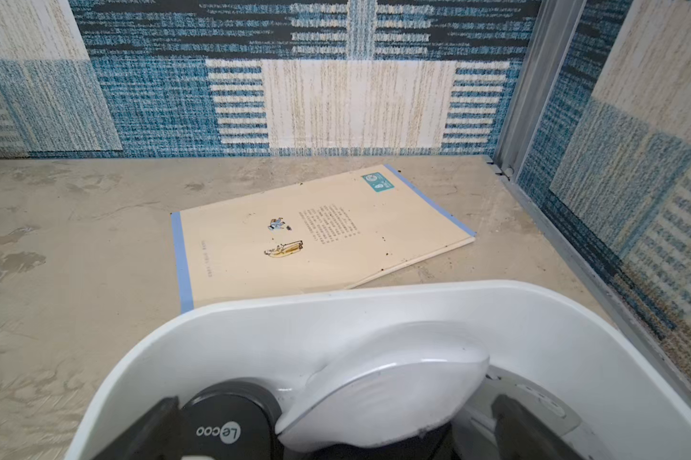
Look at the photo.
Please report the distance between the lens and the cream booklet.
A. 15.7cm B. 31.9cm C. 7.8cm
B
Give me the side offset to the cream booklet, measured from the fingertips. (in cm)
1.4cm left
